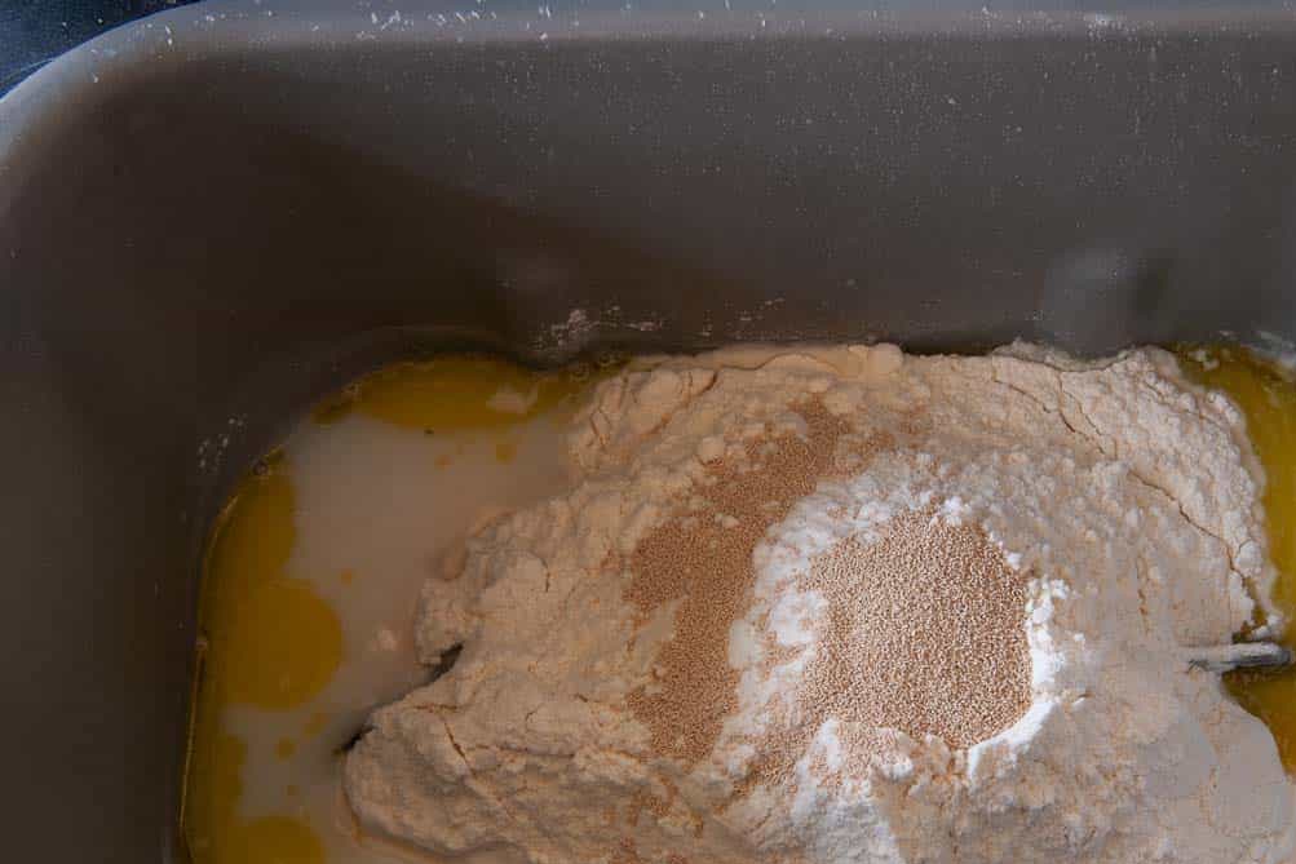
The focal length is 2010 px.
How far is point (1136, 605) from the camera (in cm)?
33.5
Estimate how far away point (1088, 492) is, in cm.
34.4
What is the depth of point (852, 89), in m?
0.331
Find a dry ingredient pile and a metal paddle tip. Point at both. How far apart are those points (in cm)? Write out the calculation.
Dry ingredient pile: at (856, 670), depth: about 31.6 cm
Metal paddle tip: at (1242, 658), depth: about 34.6 cm
Offset in the image plane: about 6.8 cm
Depth offset = 34.6 - 31.6 = 3.0 cm
Total distance = sqrt(offset in the image plane^2 + depth offset^2) = sqrt(6.8^2 + 3.0^2) = 7.4 cm
